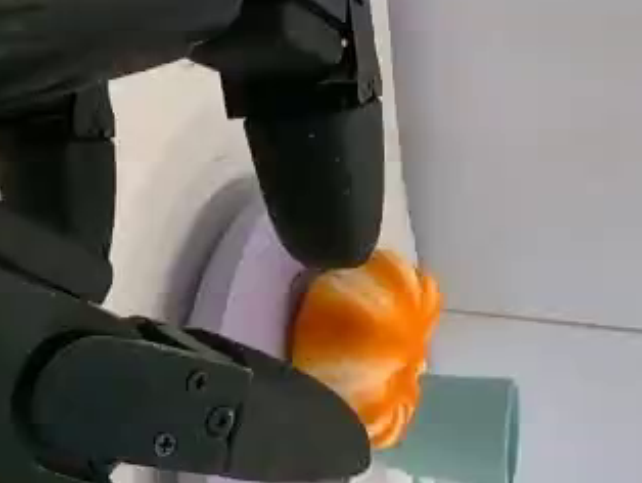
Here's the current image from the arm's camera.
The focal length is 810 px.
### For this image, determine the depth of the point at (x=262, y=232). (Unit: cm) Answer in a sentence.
Relative to the camera, the point at (x=262, y=232) sits at a depth of 38.5 cm.

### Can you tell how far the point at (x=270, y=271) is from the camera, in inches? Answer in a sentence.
Measured from the camera, the point at (x=270, y=271) is 15.7 in away.

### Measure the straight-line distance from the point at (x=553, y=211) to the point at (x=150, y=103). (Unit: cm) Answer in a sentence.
Going straight from the point at (x=553, y=211) to the point at (x=150, y=103) covers 42.6 cm.

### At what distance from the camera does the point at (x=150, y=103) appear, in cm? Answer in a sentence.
The point at (x=150, y=103) appears at a camera distance of 30.9 cm.

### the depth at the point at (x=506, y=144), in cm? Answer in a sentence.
Relative to the camera, the point at (x=506, y=144) sits at a depth of 64.4 cm.

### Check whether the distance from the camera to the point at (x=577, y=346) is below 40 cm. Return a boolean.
False

